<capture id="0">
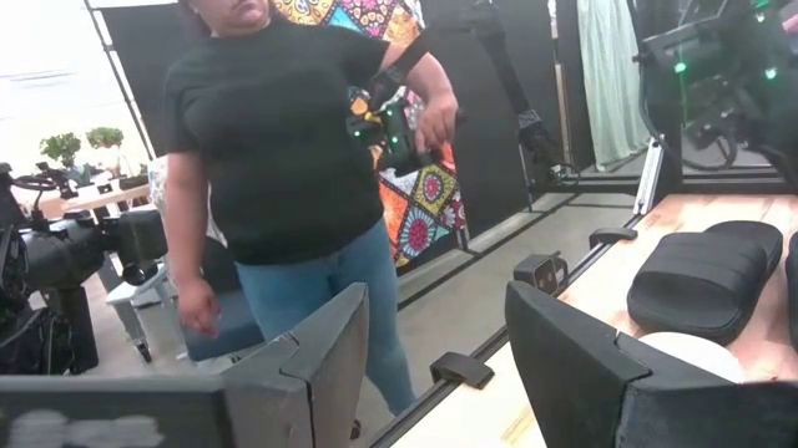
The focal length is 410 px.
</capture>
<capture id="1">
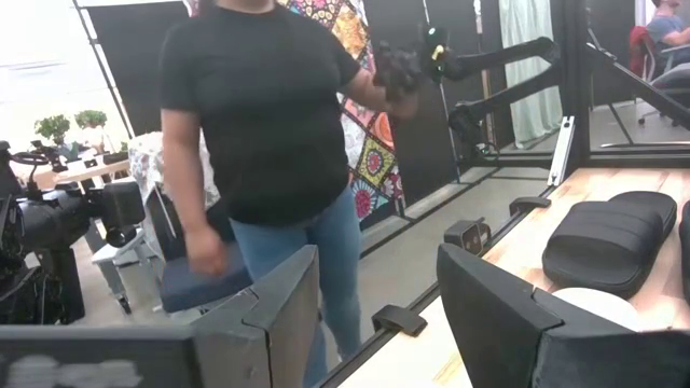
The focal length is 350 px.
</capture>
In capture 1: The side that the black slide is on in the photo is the right.
